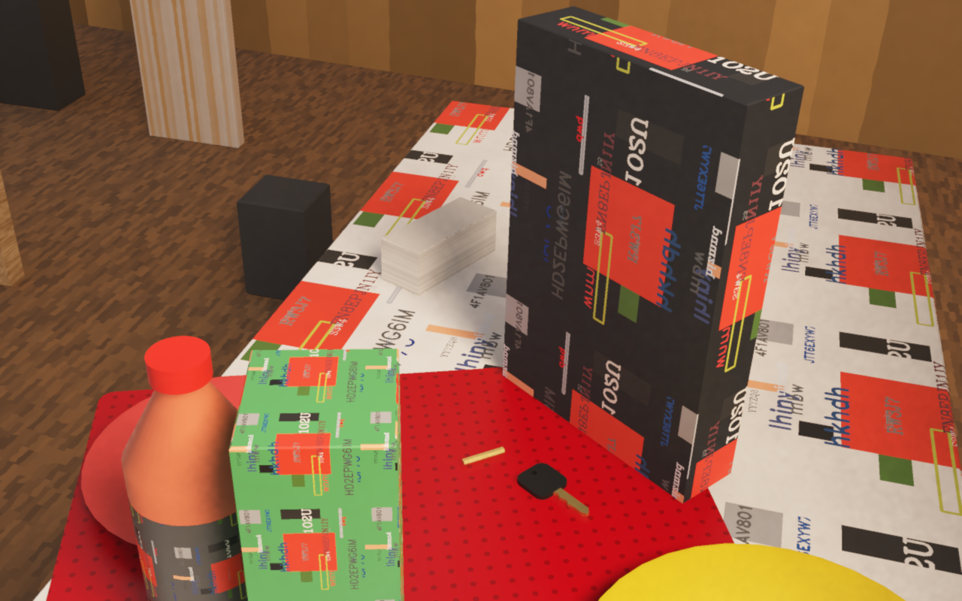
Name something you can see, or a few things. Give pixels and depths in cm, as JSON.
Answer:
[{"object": "block", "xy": [438, 245], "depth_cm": 92.3}]

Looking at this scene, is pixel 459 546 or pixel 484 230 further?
pixel 484 230

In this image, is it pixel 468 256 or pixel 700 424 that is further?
pixel 468 256

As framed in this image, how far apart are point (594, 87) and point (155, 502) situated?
34.5 cm

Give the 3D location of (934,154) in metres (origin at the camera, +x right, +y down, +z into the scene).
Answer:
(1.194, -0.385, 2.827)

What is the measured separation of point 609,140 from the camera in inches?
25.66

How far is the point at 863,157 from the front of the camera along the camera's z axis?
1.203 meters

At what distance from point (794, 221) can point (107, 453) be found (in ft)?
2.245

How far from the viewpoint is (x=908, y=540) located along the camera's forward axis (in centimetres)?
68.6

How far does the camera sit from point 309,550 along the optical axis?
18.93 inches

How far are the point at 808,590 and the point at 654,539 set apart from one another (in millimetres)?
98

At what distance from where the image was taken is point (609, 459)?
2.449 ft

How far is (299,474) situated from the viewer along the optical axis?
18.01 inches

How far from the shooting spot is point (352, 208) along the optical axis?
97.79 inches

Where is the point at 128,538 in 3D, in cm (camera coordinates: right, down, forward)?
(-21.2, 14.3, 64.7)

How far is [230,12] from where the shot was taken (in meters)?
2.596

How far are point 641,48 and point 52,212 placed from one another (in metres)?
2.086

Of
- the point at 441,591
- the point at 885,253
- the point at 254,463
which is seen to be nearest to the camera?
the point at 254,463
